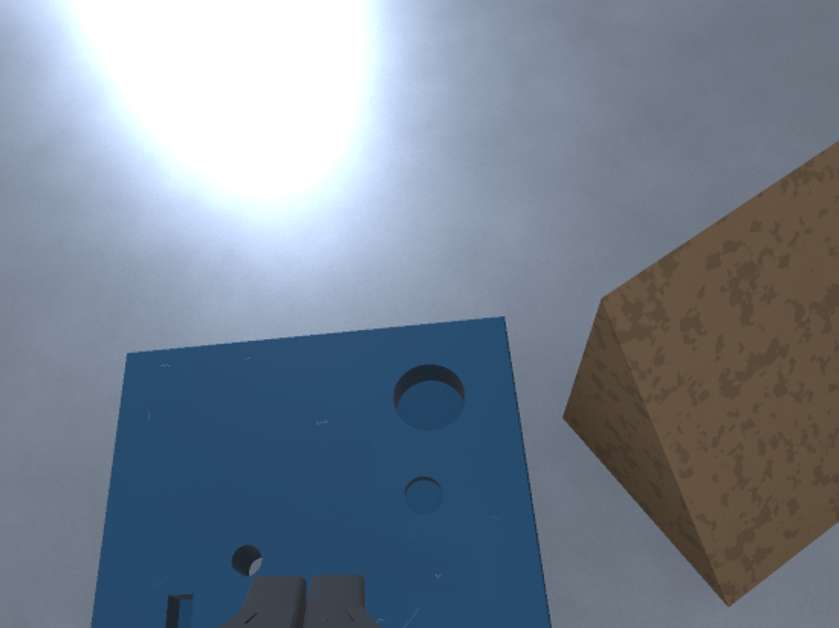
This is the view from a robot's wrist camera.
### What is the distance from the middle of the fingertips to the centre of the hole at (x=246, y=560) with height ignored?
2.7 cm

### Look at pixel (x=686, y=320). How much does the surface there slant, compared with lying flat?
47 deg

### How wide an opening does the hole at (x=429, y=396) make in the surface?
1.8 cm

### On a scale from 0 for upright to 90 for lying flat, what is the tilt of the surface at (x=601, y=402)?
0 deg

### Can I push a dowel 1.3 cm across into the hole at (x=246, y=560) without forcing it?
no

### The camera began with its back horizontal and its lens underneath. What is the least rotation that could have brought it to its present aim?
30 deg

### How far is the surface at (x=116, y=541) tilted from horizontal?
0 deg

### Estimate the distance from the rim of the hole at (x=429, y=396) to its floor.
1.0 cm

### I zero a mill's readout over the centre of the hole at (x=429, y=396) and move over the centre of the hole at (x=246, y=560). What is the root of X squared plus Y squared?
6.0 cm

